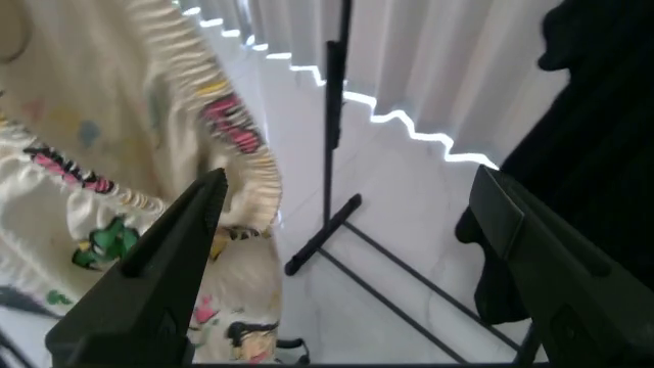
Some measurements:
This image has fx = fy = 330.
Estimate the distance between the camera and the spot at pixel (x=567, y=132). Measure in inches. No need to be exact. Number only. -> 20
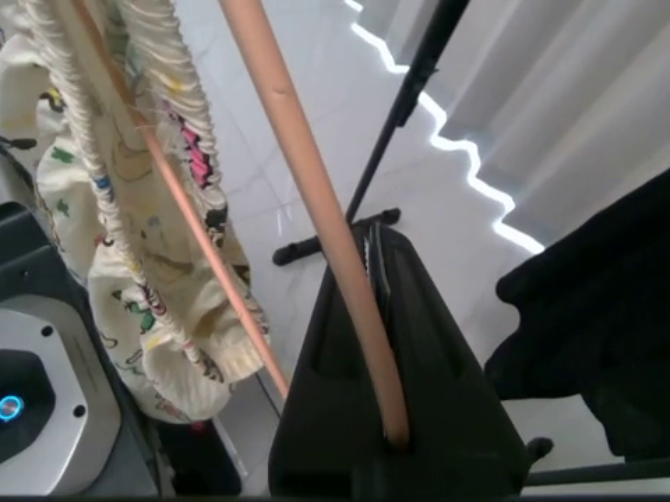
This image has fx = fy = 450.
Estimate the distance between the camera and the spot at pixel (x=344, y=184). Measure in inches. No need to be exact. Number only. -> 54
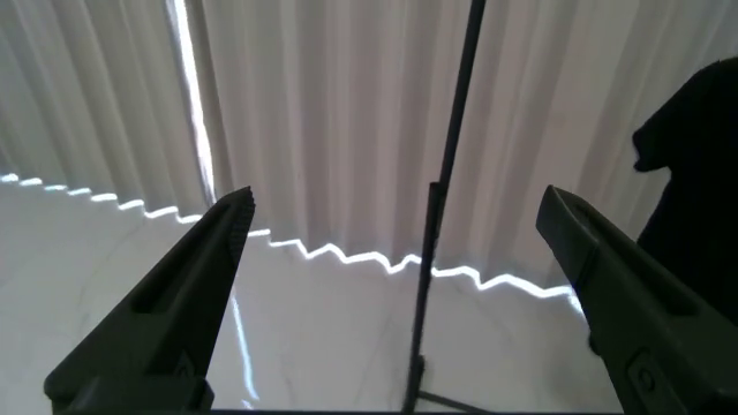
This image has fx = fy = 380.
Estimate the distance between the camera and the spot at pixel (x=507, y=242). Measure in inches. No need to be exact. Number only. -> 56
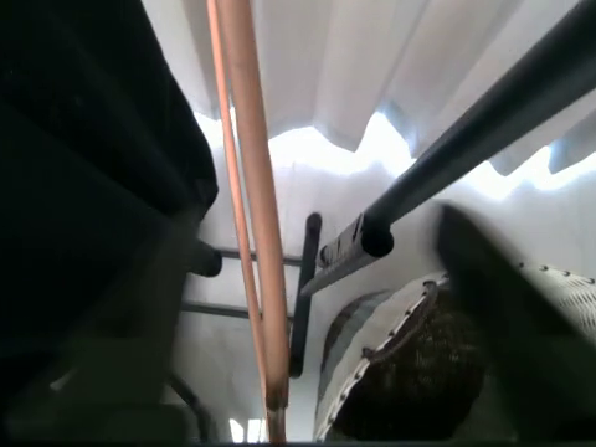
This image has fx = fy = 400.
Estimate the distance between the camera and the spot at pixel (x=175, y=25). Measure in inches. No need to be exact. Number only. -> 28
